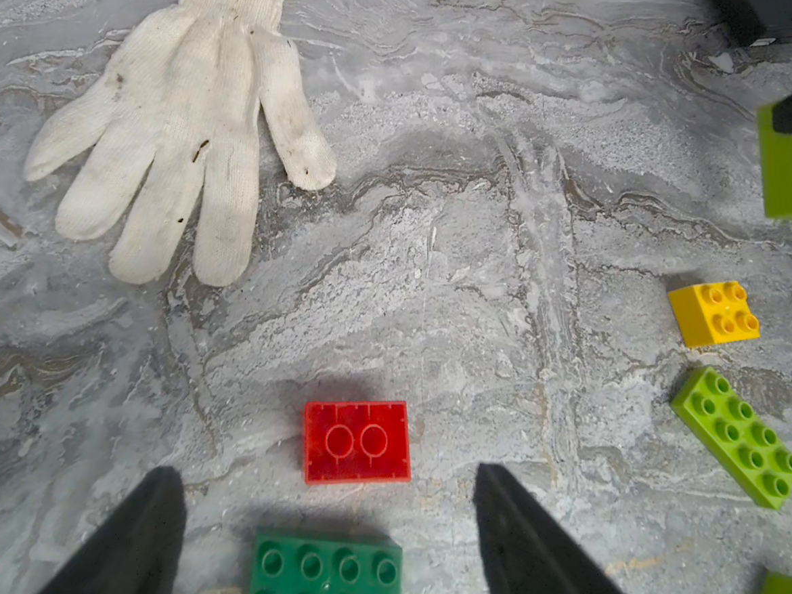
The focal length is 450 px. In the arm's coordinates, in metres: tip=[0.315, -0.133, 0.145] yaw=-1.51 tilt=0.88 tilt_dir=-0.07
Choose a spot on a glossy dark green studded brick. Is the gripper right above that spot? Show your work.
Glossy dark green studded brick: pixel (325, 586)
Going straight down, the gripper lands at: (288, 465)
Offset right in the picture ≈ 0.015 m
Offset up in the picture ≈ -0.043 m
Picture right, in the arm's axes = (cos(yaw), sin(yaw)) = (cos(-1.51), sin(-1.51)) = (0.061, -0.998)
Picture up, in the arm's axes = (-sin(yaw), cos(yaw)) = (0.998, 0.061)
Move = offset right × picture right + offset up × picture up = 0.015 × (0.061, -0.998) + (-0.043) × (0.998, 0.061) = (-0.042, -0.018) m
Goal = tip + move = (0.315, -0.133) + (-0.042, -0.018) = (0.273, -0.151) m
Distance to move = √((-0.042)² + (-0.018)²) = 0.046 m
Lined up (within 0.02 m)? 0.046 ≥ 0.02, so no
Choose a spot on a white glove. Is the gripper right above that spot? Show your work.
White glove: pixel (204, 64)
Going straight down, the gripper lands at: (288, 465)
Offset right in the picture ≈ -0.059 m
Offset up in the picture ≈ 0.206 m
Picture right, in the arm's axes = (cos(yaw), sin(yaw)) = (cos(-1.51), sin(-1.51)) = (0.061, -0.998)
Picture up, in the arm's axes = (-sin(yaw), cos(yaw)) = (0.998, 0.061)
Move = offset right × picture right + offset up × picture up = -0.059 × (0.061, -0.998) + 0.206 × (0.998, 0.061) = (0.202, 0.071) m
Goal = tip + move = (0.315, -0.133) + (0.202, 0.071) = (0.517, -0.062) m
Distance to move = √(0.202² + 0.071²) = 0.214 m
Lined up (within 0.02 m)? 0.214 ≥ 0.02, so no
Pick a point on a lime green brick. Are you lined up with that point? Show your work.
Lime green brick: pixel (745, 445)
Going straight down, the gripper lands at: (288, 465)
Offset right in the picture ≈ 0.244 m
Offset up in the picture ≈ 0.006 m
Picture right, in the arm's axes = (cos(yaw), sin(yaw)) = (cos(-1.51), sin(-1.51)) = (0.061, -0.998)
Picture up, in the arm's axes = (-sin(yaw), cos(yaw)) = (0.998, 0.061)
Move = offset right × picture right + offset up × picture up = 0.244 × (0.061, -0.998) + 0.006 × (0.998, 0.061) = (0.021, -0.243) m
Goal = tip + move = (0.315, -0.133) + (0.021, -0.243) = (0.336, -0.376) m
Distance to move = √(0.021² + (-0.243)²) = 0.244 m
Lined up (within 0.02 m)? 0.244 ≥ 0.02, so no
